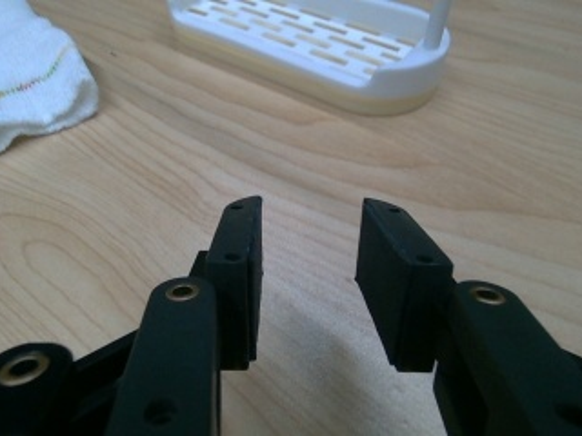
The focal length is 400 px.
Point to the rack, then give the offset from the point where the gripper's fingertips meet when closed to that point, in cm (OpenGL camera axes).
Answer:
(322, 49), offset (1.1, 9.7, -9.4)

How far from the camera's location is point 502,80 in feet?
0.687

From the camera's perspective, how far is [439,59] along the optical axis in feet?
0.585

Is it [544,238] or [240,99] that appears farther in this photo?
[240,99]

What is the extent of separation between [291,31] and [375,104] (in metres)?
0.071

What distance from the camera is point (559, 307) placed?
0.131m

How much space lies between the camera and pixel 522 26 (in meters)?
0.245

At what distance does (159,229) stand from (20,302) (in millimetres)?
52

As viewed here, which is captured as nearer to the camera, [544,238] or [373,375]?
[373,375]

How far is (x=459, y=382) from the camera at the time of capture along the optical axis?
0.225 ft

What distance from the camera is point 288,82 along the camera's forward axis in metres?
0.204

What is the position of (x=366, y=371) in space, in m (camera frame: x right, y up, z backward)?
(0.023, -0.046, -0.119)

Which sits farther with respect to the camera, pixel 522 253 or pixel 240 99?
pixel 240 99

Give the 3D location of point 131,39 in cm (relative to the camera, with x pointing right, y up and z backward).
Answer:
(-9.9, 11.1, -24.0)

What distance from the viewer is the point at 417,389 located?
116 mm

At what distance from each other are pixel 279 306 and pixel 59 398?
84 mm

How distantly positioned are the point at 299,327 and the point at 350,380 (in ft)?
0.072

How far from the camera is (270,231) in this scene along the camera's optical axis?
15.1 centimetres
